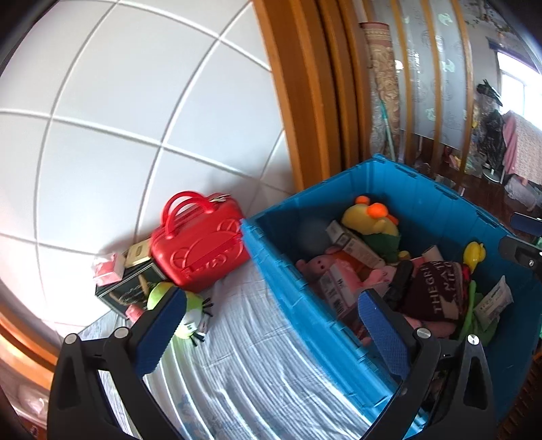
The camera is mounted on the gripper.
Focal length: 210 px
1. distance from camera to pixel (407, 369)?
Approx. 52 mm
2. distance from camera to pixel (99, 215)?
Approx. 517 mm
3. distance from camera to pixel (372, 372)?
Approx. 158 mm
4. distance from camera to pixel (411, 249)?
Approx. 482 mm
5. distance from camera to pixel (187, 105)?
Approx. 544 mm
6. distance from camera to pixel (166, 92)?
Approx. 482 mm
